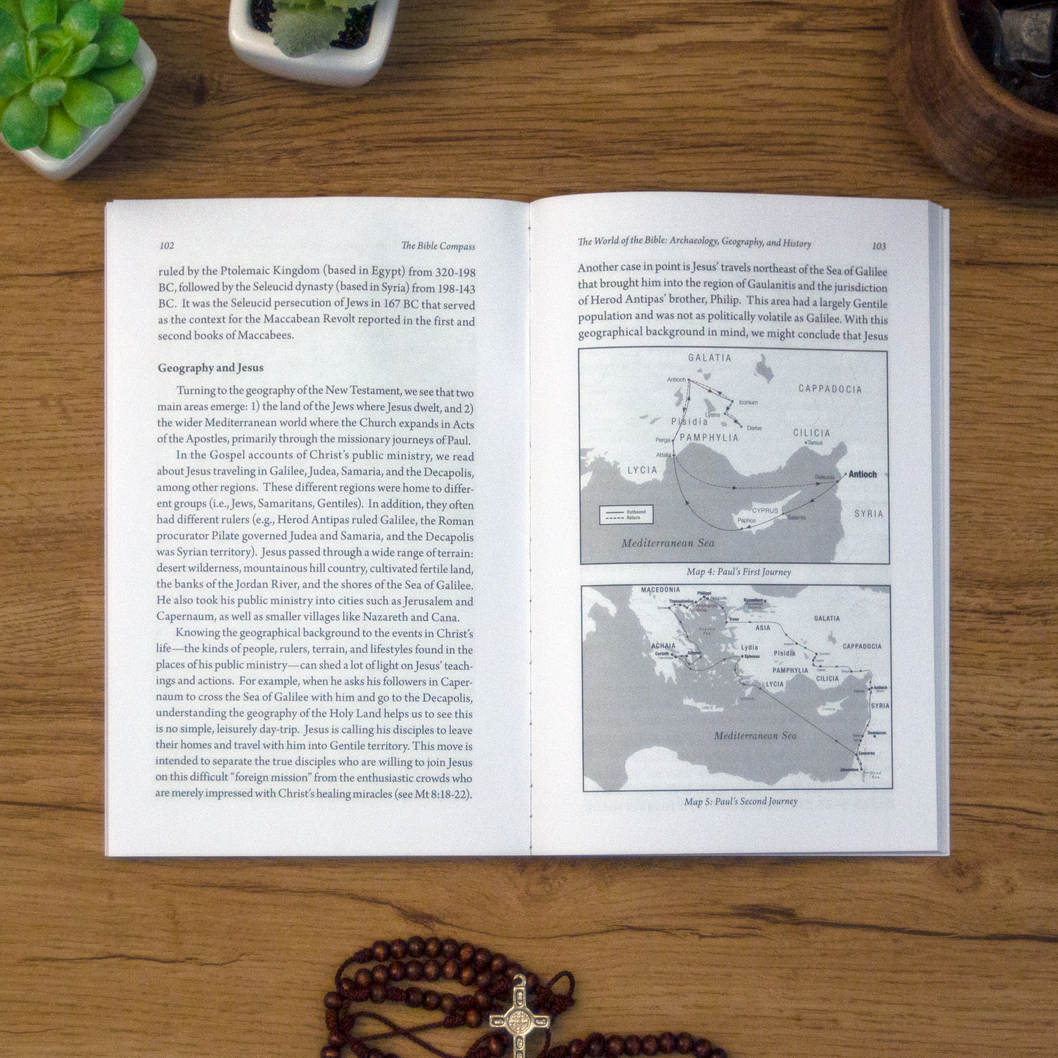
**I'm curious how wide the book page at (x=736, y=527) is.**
I'd estimate 0.135 metres.

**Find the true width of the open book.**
It's about 0.275 metres across.

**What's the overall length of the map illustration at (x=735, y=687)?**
Looks like 0.101 metres.

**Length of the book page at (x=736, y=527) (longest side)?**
I'd say 0.215 metres.

